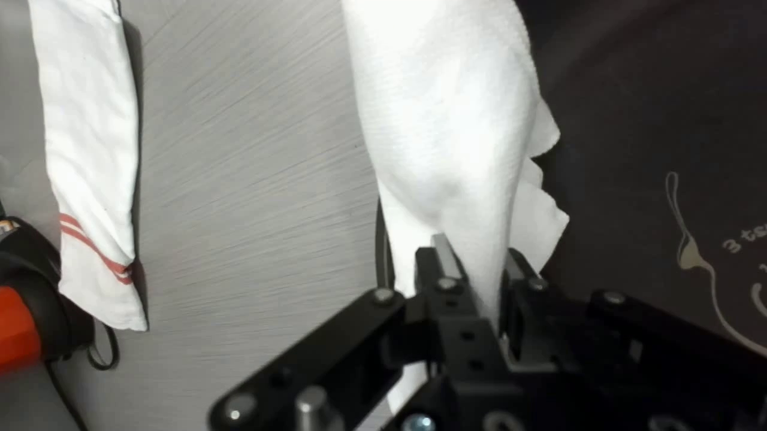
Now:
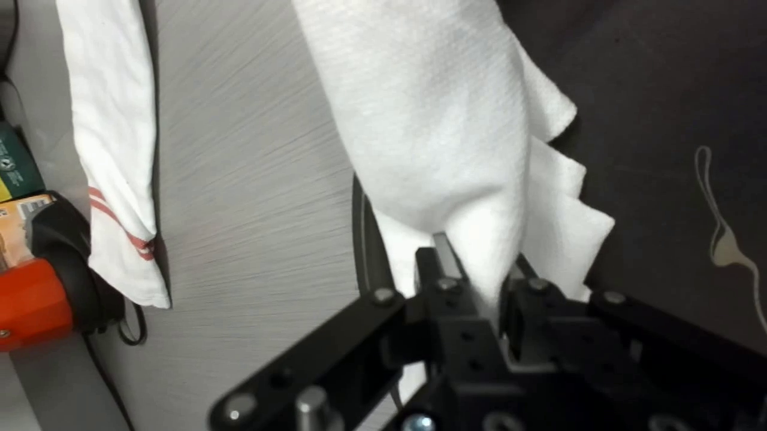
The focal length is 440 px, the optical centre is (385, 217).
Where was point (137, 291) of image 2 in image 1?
[113, 315]
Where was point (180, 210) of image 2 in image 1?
[161, 235]
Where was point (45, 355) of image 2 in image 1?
[3, 387]
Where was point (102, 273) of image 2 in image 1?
[75, 299]
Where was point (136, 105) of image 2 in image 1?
[118, 136]
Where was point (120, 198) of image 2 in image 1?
[97, 224]
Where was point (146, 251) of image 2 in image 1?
[125, 276]
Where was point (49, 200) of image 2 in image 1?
[10, 226]
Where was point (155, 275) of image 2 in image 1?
[133, 299]
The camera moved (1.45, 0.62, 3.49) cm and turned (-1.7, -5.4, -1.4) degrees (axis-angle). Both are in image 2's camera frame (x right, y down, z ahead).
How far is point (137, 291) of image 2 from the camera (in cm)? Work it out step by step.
In image 1: (113, 315)
Lens distortion: small
Corrected for the turn = (113, 315) rotated by (1.7, 5.4, 1.4) degrees = (167, 291)
Shift in x = 167 - 137 = 30 px
Pixels from centre = 167 - 385 = -218 px
Depth = (focal length * move right - pixels from centre * move ahead) / shift = (440 * 1.45 - (-218) * 3.49) / 30 = (638 - (-760.82)) / 30 = 1398.82 / 30 = 46.6 cm
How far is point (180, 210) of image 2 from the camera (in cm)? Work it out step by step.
In image 1: (161, 235)
Lens distortion: small
Corrected for the turn = (161, 235) rotated by (1.7, 5.4, 1.4) degrees = (211, 217)
Shift in x = 211 - 180 = 31 px
Pixels from centre = 211 - 385 = -174 px
Depth = (focal length * move right - pixels from centre * move ahead) / shift = (440 * 1.45 - (-174) * 3.49) / 31 = (638 - (-607.26)) / 31 = 1245.26 / 31 = 40.2 cm
